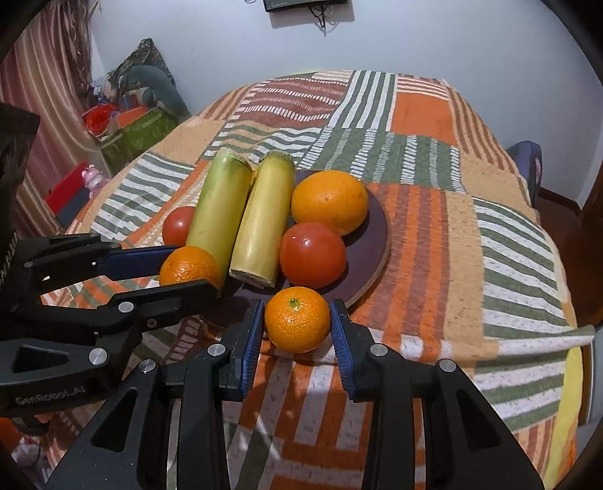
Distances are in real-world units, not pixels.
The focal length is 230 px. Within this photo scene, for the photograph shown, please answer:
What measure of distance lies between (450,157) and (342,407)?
33.9cm

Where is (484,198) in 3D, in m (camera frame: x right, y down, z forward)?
(0.229, -0.062, 0.208)

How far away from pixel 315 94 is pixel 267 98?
98mm

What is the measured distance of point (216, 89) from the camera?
1.139 meters

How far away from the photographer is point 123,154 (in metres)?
1.101

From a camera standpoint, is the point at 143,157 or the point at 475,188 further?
the point at 143,157

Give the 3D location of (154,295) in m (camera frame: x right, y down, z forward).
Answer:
(-0.060, 0.020, 0.086)

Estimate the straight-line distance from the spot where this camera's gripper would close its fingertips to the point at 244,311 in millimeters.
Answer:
49

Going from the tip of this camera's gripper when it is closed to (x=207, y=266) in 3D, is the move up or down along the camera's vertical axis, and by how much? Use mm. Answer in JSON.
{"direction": "up", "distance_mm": 27}

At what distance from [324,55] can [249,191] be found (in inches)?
46.16

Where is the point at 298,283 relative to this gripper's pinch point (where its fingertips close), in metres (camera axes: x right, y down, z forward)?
(0.001, -0.013, 0.030)

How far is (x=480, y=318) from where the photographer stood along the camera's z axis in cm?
12.5

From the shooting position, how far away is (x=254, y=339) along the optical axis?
0.297ft

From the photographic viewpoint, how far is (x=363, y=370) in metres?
0.071

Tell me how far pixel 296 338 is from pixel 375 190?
0.640 feet

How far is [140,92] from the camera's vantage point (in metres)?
0.985

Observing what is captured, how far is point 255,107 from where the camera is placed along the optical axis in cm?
38.6

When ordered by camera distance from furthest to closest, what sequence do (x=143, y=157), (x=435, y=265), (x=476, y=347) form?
(x=143, y=157), (x=435, y=265), (x=476, y=347)

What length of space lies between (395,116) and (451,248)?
28.1 cm

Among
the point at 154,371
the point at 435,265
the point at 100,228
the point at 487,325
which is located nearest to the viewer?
the point at 154,371

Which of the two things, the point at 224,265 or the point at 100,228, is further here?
the point at 100,228

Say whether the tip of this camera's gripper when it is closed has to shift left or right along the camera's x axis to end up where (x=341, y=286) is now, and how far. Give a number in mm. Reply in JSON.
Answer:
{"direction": "right", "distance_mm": 31}

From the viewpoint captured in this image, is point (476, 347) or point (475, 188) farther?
point (475, 188)

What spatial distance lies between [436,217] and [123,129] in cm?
153.4

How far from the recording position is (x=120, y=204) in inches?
11.94

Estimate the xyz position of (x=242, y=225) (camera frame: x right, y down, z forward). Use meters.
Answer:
(-0.039, -0.018, 0.170)

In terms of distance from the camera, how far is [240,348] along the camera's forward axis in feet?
0.261
